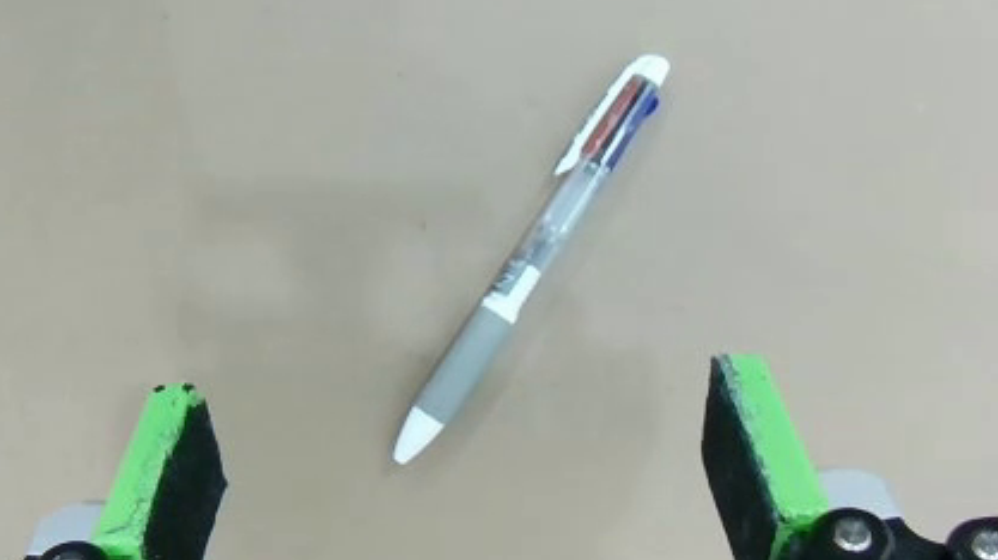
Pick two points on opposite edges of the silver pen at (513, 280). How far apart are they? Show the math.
Actual size ≈ 14.1 cm
Edges: (398, 460), (658, 55)
Size in the image = √((658 - 398)² + (460 - 55)²) = 481 px
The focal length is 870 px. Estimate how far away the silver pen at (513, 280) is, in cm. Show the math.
Depth = focal length × actual size / size in the image = 870 × 14.1 / 481 = 25.5 cm
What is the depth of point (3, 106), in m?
0.234
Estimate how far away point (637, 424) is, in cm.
25.1
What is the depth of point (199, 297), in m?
0.238
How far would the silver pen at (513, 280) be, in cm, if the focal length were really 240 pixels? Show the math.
Depth = focal length × actual size / size in the image = 240 × 14.1 / 481 = 7.0 cm
